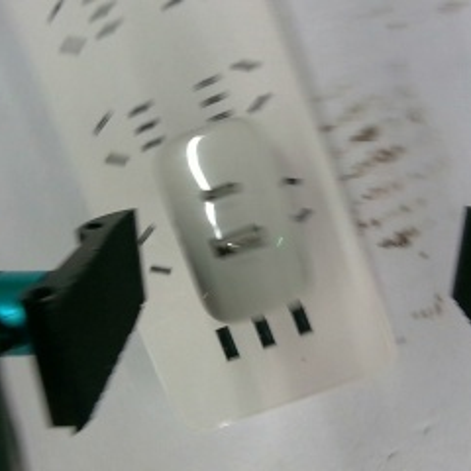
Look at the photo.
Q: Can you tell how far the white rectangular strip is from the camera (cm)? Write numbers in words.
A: fifteen centimetres
